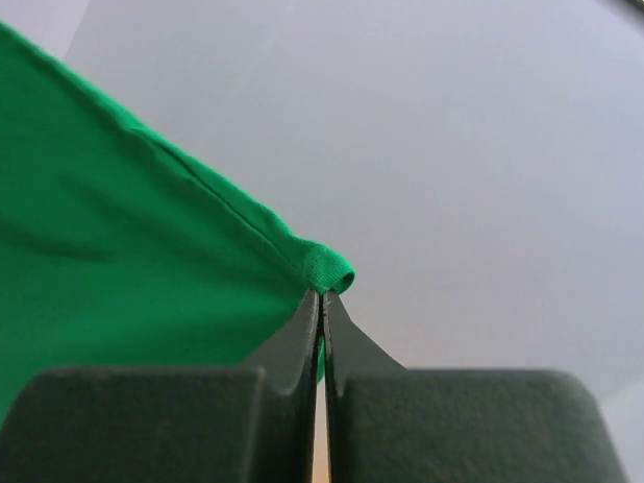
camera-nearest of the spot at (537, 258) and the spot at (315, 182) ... The spot at (537, 258)
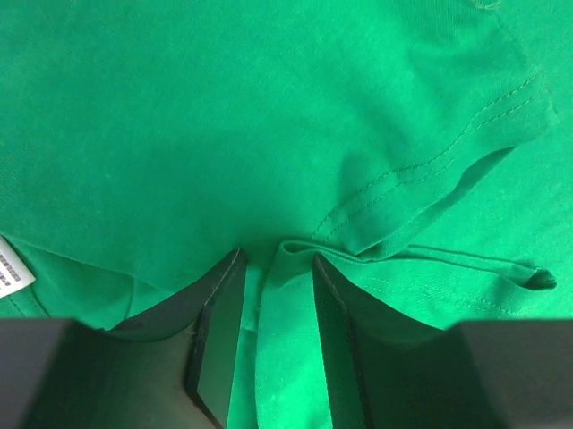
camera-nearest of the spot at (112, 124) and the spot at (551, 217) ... The spot at (112, 124)
